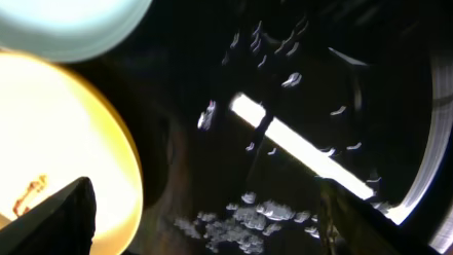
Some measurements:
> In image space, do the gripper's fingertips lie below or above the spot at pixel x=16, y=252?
above
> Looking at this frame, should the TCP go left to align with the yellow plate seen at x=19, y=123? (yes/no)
yes
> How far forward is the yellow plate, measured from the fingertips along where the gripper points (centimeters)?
about 15.0 centimetres
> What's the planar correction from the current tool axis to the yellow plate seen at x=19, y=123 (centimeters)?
left by 14.4 centimetres and down by 6.4 centimetres
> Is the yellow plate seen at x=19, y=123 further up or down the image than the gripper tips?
up
